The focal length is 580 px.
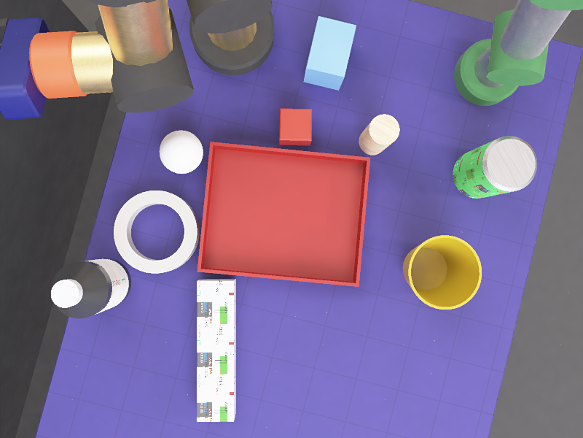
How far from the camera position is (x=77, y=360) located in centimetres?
78.0

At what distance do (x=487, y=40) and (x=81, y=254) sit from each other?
4.322 feet

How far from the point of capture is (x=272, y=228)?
0.791 m

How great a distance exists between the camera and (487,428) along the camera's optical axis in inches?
31.23

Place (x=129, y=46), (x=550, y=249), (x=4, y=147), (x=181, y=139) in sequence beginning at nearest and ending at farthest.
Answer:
1. (x=129, y=46)
2. (x=181, y=139)
3. (x=4, y=147)
4. (x=550, y=249)

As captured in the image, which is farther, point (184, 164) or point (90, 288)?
point (184, 164)

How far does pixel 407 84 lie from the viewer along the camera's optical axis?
2.649 ft

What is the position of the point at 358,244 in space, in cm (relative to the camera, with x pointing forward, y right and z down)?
(77.6, 8.9, 3.5)

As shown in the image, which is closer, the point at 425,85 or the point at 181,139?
the point at 181,139

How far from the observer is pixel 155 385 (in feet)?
2.564

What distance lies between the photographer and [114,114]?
5.631ft

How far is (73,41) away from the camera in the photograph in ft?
2.032

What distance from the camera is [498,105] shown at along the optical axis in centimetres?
81.0

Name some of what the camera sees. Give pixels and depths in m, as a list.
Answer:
- block (329,52): 0.738 m
- box (216,350): 0.750 m
- ball (181,152): 0.738 m

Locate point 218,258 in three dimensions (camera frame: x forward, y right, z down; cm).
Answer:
(78.7, -10.0, 5.3)

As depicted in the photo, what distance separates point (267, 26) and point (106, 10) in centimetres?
27.5

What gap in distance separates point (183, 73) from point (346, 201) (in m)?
0.288

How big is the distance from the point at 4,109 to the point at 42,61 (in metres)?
0.066
